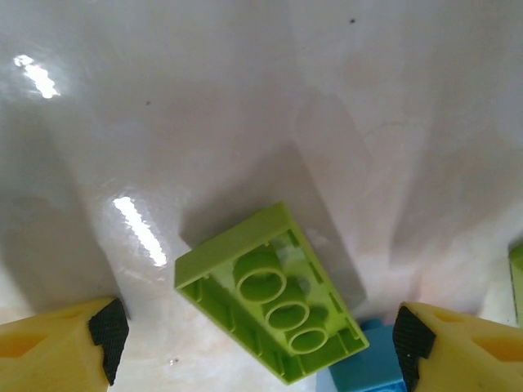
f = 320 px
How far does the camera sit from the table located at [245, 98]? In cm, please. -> 7 centimeters.
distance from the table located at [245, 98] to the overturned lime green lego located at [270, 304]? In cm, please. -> 6 centimeters.
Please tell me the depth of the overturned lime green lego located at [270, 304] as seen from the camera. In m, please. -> 0.09 meters.
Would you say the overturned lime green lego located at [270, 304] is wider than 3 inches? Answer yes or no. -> No.
